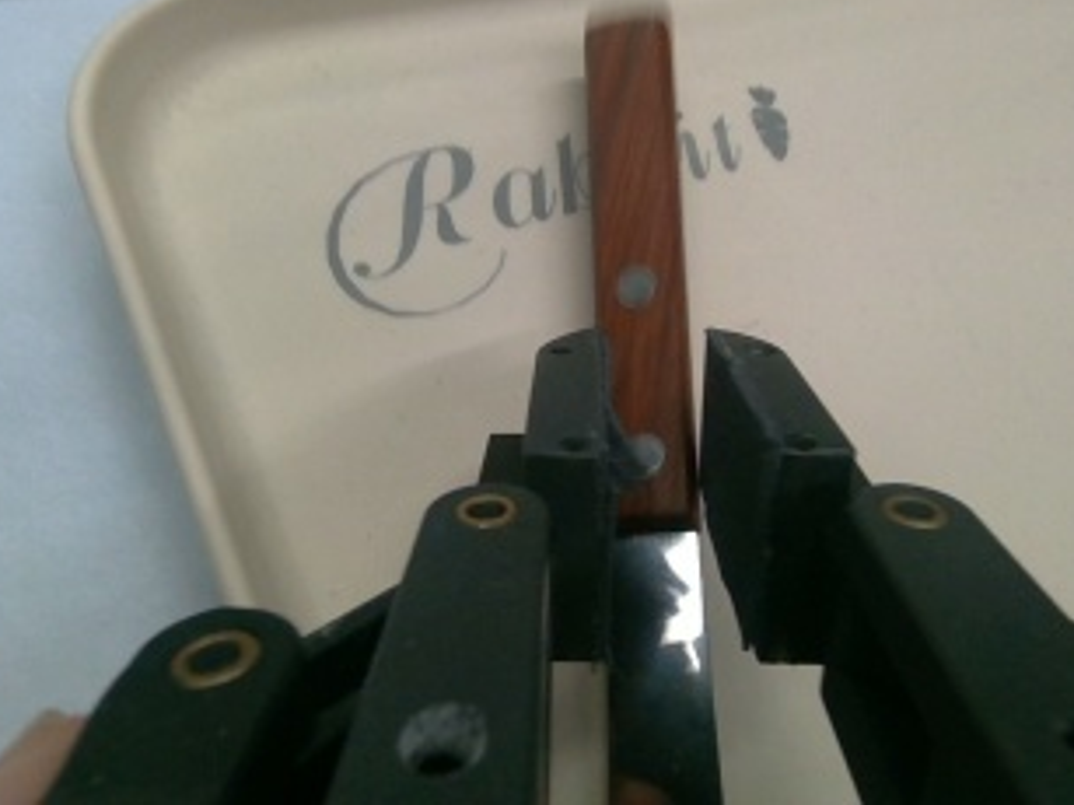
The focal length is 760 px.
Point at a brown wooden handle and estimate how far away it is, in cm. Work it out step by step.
Location: (631, 75)
Opposite edges: (597, 276), (685, 270)
Span in pixels = sqrt((685 - 597)**2 + (276 - 270)**2) = 88 px
True span ~ 1.2 cm
Distance from the camera = focal length * true span / span in pixels = 760 * 1.2 / 88 = 10.4 cm
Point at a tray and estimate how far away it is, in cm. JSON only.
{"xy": [1005, 236], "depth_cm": 16.3}
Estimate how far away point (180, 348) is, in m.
0.11
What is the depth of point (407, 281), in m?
0.12
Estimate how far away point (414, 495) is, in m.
0.11
